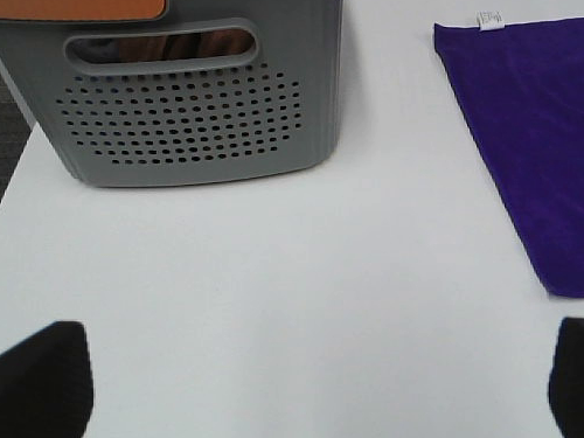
point column 37, row 20 camera distance (cm)	34.3
point column 401, row 306 camera distance (cm)	40.2
point column 137, row 271 camera distance (cm)	43.5
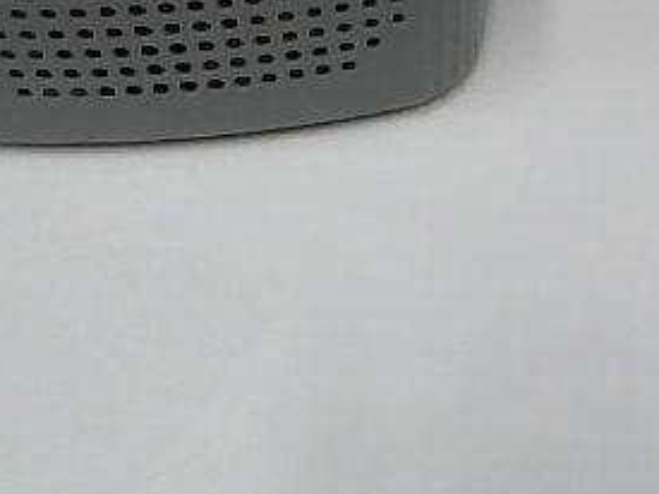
point column 645, row 166 camera distance (cm)	45.7
point column 123, row 416 camera distance (cm)	41.5
point column 106, row 140 camera distance (cm)	48.1
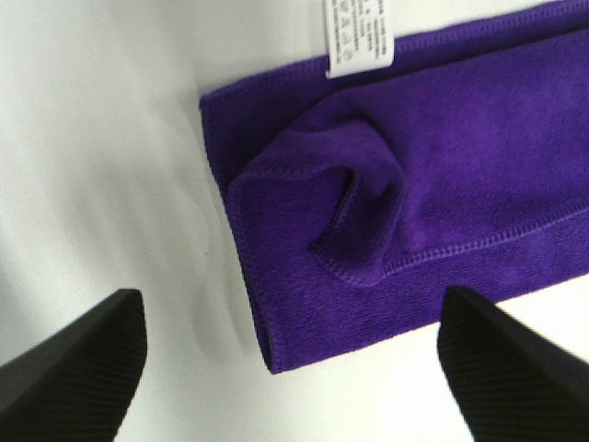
the towel near column 443, row 157 camera distance (cm)	19.2
point column 68, row 145 camera distance (cm)	17.2
the tag near column 358, row 37 camera distance (cm)	18.6
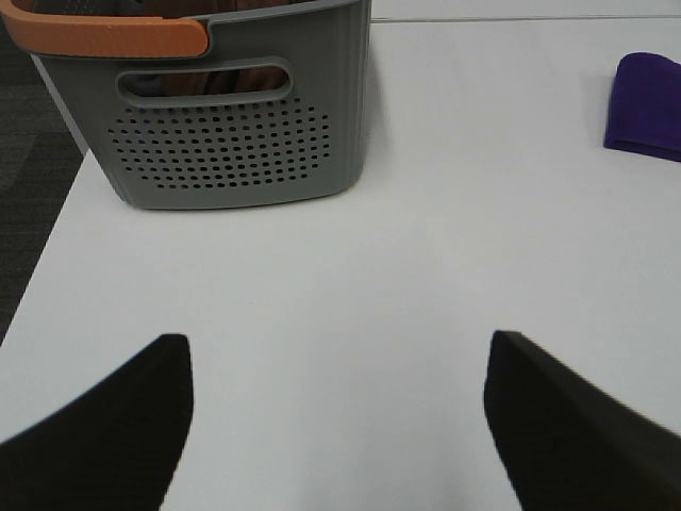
point column 502, row 445 camera distance (cm)	11.2
the dark floor near column 33, row 160 camera distance (cm)	167.9
point column 575, row 361 camera distance (cm)	38.3
